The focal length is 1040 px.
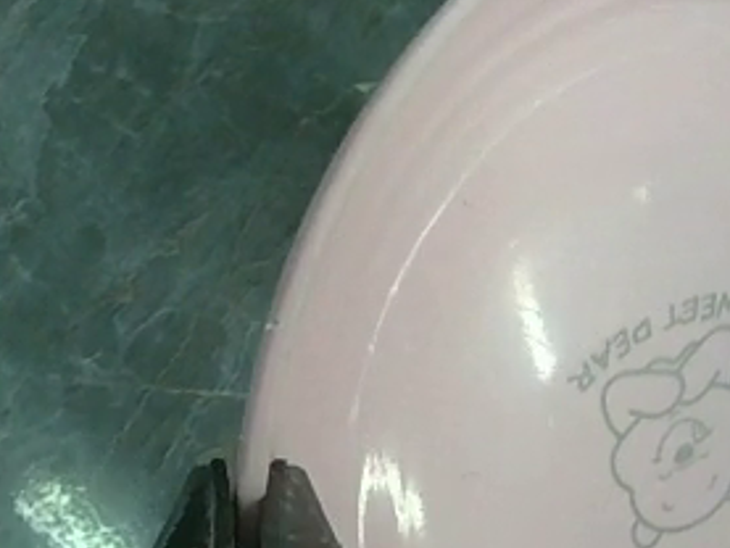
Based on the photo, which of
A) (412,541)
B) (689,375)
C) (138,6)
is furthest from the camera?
(138,6)

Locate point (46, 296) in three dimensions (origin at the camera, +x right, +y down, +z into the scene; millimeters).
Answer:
(-114, 8, 363)

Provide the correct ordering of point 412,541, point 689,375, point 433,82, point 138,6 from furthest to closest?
point 138,6, point 689,375, point 412,541, point 433,82

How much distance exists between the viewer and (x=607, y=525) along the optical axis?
0.19 m

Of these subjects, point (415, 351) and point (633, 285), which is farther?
point (633, 285)

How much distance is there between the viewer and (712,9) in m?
0.18

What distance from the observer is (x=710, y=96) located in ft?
0.60

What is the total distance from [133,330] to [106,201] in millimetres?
47

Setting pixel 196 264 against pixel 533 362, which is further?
pixel 196 264

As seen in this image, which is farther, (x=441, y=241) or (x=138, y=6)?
(x=138, y=6)

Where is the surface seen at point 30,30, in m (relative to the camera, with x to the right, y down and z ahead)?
(-0.118, -0.086, 0.362)

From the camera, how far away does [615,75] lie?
172mm

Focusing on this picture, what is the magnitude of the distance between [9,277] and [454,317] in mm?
240

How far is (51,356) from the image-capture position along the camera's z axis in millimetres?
363

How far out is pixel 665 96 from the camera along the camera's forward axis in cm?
17.8

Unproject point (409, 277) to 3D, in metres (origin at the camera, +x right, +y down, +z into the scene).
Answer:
(0.007, 0.001, 0.160)

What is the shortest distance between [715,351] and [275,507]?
0.352 feet

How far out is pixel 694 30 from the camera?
176 mm

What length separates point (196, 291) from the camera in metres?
0.37

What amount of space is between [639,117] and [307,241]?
73mm

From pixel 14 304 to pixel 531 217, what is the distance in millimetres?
244

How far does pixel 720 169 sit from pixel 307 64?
8.69 inches

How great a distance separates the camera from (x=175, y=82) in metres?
0.37
